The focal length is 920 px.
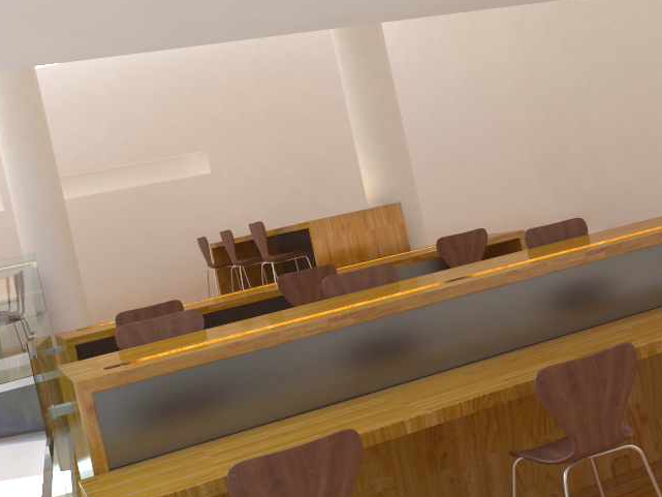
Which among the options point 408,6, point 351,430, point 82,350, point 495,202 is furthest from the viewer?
point 495,202

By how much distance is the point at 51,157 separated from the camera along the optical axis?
787cm

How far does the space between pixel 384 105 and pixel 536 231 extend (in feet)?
9.88

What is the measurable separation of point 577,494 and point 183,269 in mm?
6975

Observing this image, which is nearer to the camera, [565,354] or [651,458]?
[565,354]

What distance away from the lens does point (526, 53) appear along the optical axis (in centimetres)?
809

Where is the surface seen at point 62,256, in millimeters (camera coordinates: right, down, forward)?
(-2269, 68, 7801)

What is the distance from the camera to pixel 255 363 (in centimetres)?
327

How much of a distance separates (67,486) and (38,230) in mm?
4895

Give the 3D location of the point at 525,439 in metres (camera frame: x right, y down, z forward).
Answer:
(0.76, 0.75, 3.59)

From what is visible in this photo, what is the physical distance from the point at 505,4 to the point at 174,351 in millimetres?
2228

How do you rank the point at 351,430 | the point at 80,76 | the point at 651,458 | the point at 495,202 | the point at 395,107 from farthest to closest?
the point at 80,76 > the point at 495,202 > the point at 395,107 > the point at 651,458 > the point at 351,430

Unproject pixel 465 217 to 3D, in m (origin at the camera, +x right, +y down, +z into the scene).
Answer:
(1.43, -0.33, 9.70)

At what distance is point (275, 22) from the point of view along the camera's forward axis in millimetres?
1285

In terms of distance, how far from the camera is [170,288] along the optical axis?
10005 mm

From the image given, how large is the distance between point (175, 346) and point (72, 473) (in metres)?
0.96

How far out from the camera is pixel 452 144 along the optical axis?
9618 mm

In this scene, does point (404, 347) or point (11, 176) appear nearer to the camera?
point (404, 347)

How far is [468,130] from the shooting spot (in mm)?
9272

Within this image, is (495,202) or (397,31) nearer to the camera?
(495,202)

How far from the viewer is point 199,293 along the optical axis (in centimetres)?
1011

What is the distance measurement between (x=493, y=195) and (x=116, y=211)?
398 cm

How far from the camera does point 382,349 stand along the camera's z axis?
11.3ft
